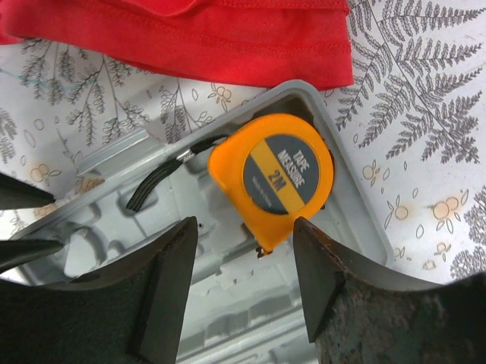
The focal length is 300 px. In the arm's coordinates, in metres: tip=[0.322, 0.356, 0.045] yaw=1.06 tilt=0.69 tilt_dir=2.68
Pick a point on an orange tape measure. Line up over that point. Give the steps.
Orange tape measure: pixel (277, 176)
Spot straight below the gripper: (244, 222)
Error right in the image ≈ 0.016 m
Error up in the image ≈ 0.023 m
Image right, in the arm's axes = (cos(yaw), sin(yaw)) = (cos(1.06), sin(1.06)) = (0.489, 0.872)
Image up, in the arm's axes = (-sin(yaw), cos(yaw)) = (-0.872, 0.489)
Move = error right × image right + error up × image up = 0.016 × (0.489, 0.872) + 0.023 × (-0.872, 0.489) = (-0.012, 0.025) m
New position = tip + move = (0.322, 0.356) + (-0.012, 0.025) = (0.310, 0.381) m
Length of the move = √((-0.012)² + 0.025²) = 0.028 m
Lined up before moving (within 0.02 m)? 0.028 ≥ 0.02, so no
